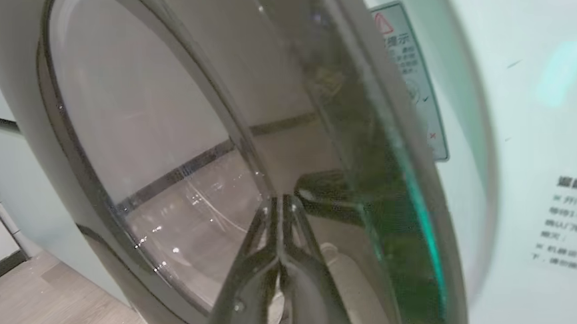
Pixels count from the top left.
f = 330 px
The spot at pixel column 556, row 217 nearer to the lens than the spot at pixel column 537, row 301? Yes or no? Yes
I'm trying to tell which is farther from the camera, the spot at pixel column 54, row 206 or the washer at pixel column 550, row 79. The spot at pixel column 54, row 206
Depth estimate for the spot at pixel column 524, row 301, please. About 0.161 m
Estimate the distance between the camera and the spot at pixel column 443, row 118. About 0.154 m
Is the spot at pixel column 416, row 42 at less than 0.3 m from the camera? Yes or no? Yes
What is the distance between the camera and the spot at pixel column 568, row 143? About 0.119 m
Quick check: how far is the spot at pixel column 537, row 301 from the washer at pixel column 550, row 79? About 0.109 m
